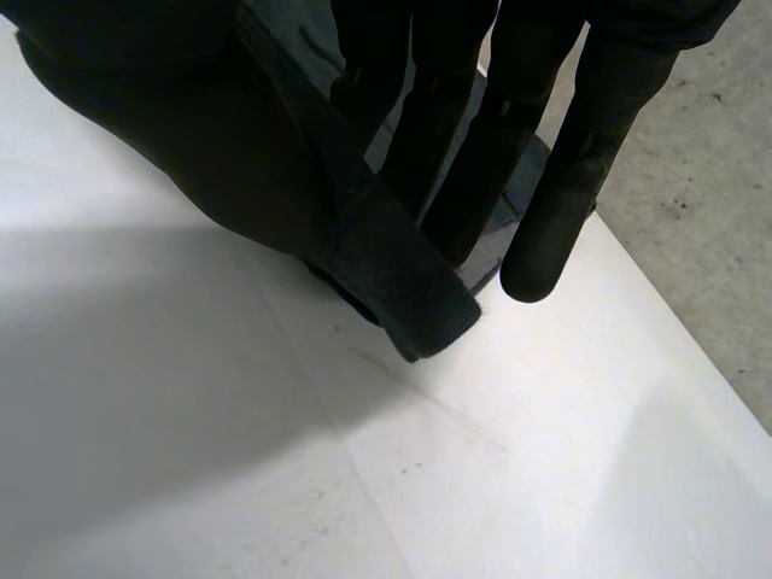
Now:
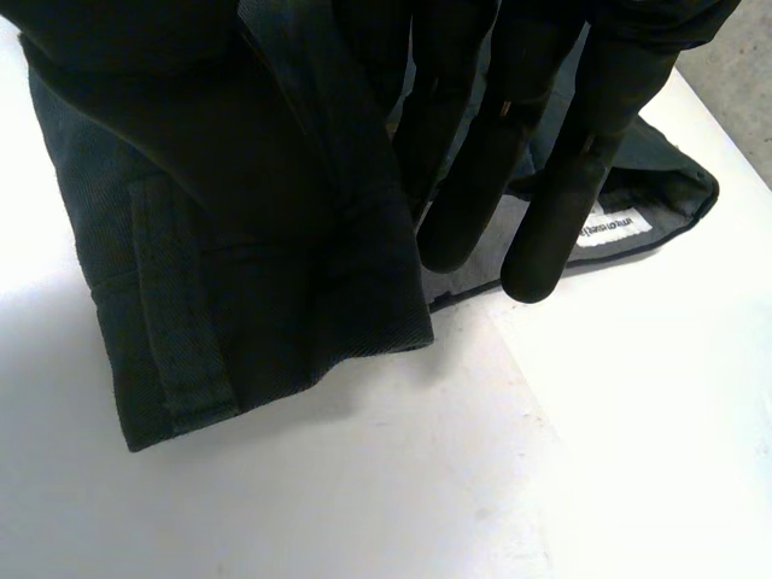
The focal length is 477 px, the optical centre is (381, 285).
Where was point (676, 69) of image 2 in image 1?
hidden
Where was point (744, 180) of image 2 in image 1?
[626, 268]
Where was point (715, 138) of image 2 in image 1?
[597, 227]
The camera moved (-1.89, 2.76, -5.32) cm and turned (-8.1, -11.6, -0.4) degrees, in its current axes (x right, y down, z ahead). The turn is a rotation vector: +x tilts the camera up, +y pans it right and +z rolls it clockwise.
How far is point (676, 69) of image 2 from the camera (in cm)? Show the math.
Same point in image 1: hidden, so can't triangulate
Depth ≈ 58.1 cm
